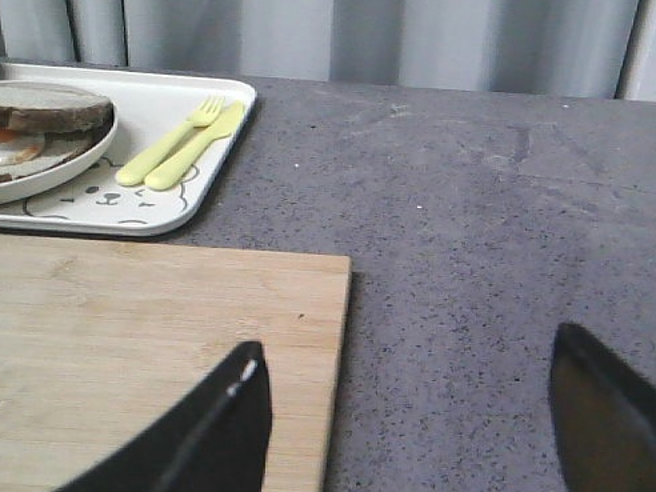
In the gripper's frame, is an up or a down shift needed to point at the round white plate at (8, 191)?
down
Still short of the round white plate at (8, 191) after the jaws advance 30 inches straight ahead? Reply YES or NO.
NO
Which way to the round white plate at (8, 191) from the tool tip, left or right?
left
